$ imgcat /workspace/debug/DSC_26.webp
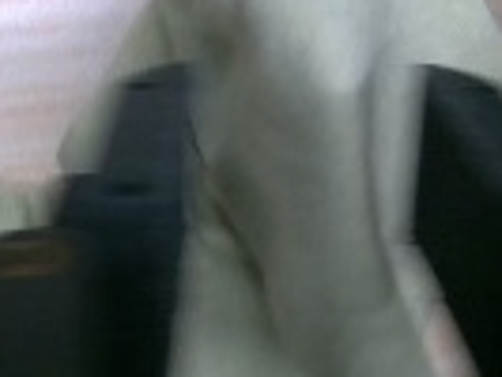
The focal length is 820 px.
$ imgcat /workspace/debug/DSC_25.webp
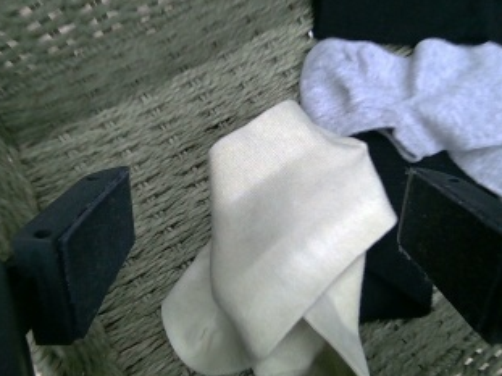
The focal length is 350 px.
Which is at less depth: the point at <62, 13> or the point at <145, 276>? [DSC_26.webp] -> the point at <145, 276>
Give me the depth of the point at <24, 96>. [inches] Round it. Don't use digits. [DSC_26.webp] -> six inches
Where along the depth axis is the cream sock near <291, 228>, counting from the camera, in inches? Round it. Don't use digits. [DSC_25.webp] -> six inches
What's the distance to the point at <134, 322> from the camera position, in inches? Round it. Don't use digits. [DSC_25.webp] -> seven inches
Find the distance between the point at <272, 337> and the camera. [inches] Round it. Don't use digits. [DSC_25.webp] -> five inches
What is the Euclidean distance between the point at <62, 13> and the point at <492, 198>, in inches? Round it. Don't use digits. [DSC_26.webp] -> four inches
